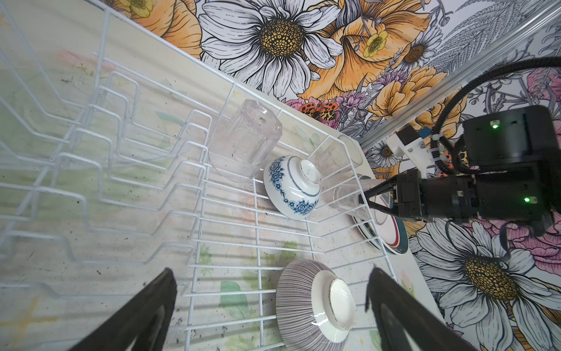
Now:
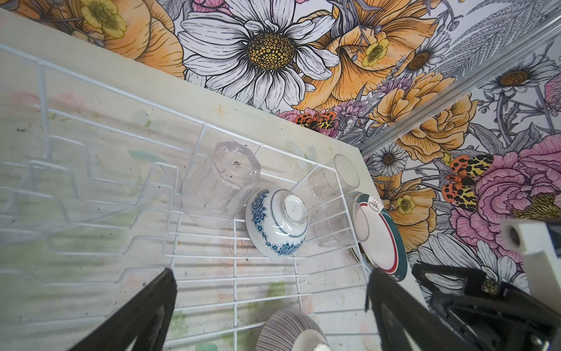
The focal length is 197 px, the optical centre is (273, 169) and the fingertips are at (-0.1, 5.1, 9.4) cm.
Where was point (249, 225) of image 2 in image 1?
[268, 185]
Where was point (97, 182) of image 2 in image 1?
[138, 128]
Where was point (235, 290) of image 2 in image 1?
[255, 239]
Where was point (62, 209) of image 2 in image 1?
[109, 148]
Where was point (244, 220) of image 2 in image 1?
[262, 181]
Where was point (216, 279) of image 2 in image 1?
[240, 225]
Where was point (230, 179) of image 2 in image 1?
[258, 128]
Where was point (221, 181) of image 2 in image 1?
[250, 129]
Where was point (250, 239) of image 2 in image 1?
[269, 198]
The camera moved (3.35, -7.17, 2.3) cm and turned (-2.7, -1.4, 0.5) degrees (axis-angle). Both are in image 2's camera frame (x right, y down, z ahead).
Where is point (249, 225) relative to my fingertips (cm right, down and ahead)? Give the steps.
Same point in image 1: (268, 185)
Lens distortion: small
Without the rotation = (268, 185) rotated by (2.7, 1.4, -0.5) degrees = (273, 176)
Disparity in y = 176 - 225 = -49 px
Pixels from centre = 176 - 169 = 7 px
Depth = (focal length × move down - pixels from centre × move ahead) / disparity = (197 × (-7.17) - 7 × 2.3) / (-49) = (-1412.49 - 16.1) / (-49) = -1428.59 / (-49) = 29.2 cm
Right of the camera ≈ -3.5 cm
Down from the camera ≈ 7.8 cm
Offset = (right, down, depth) - fingertips = (-3.5, 7.8, 29.2) - (-0.1, 5.1, 9.4) = (-3.4, 2.7, 19.8) cm
Between the fingers? no
